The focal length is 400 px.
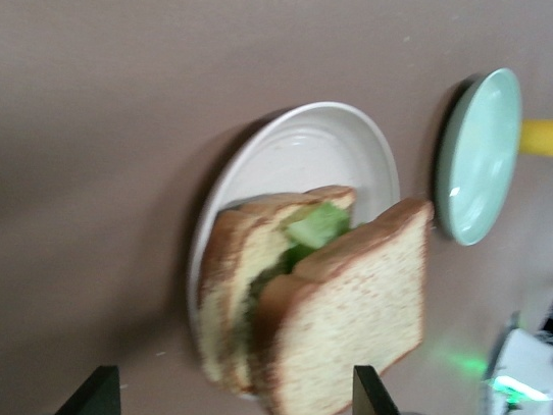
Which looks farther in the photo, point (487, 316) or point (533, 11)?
point (487, 316)

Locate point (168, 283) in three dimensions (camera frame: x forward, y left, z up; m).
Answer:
(0.213, 0.059, -0.042)

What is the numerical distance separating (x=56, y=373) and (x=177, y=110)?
0.139 metres

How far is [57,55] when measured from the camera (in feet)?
0.512

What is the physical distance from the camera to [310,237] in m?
0.243

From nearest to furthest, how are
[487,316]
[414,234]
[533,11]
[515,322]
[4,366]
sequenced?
[4,366] < [414,234] < [533,11] < [487,316] < [515,322]

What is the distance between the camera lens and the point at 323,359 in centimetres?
20.6

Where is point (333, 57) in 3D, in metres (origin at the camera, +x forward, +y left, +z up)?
(0.275, -0.038, 0.102)

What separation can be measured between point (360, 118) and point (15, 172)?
20.3 centimetres

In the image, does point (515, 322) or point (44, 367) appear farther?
point (515, 322)

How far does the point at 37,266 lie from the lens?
163 millimetres

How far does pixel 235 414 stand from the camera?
272 mm

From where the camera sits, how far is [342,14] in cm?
27.3

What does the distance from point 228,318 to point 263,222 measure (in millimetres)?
52

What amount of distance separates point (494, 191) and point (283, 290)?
0.440 m

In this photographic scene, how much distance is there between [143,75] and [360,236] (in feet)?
0.462

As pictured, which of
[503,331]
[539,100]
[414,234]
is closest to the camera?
[414,234]

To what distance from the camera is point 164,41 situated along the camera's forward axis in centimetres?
18.8

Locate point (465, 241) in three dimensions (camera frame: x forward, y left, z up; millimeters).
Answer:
(478, -226, -41)

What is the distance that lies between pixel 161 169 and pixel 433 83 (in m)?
0.295

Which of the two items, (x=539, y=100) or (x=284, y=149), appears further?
(x=539, y=100)

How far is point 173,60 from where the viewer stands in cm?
19.3

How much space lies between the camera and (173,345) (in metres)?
0.223
